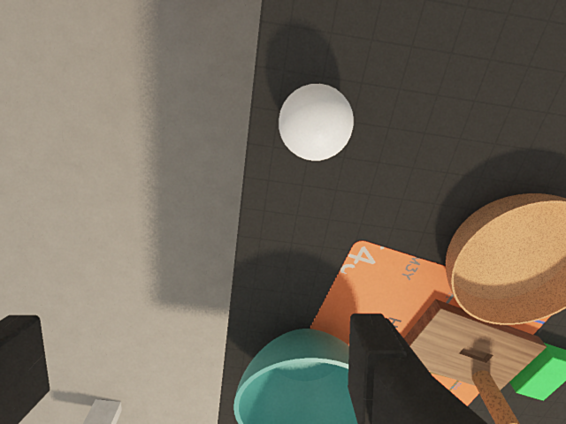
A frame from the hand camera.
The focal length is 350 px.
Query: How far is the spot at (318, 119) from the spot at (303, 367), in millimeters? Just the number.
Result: 298
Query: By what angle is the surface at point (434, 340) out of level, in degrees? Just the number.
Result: 0
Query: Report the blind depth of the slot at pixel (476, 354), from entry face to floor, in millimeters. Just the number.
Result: 6
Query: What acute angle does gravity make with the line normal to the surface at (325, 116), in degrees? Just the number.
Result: 24
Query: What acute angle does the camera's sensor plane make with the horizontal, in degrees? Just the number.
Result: 27
